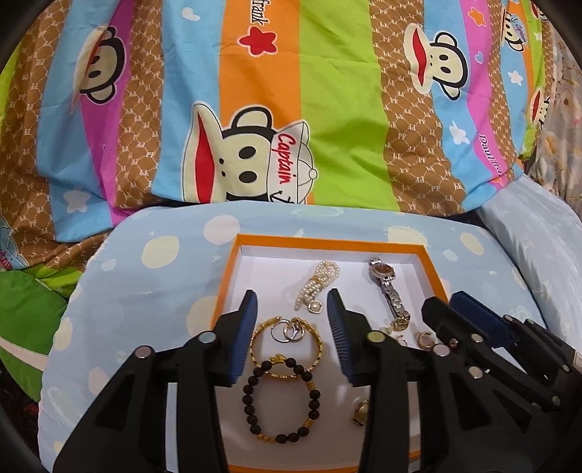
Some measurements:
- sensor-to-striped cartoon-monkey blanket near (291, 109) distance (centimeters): 31.2
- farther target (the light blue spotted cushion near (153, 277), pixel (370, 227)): pixel (370, 227)
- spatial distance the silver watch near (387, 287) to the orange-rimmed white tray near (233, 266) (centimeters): 15.5
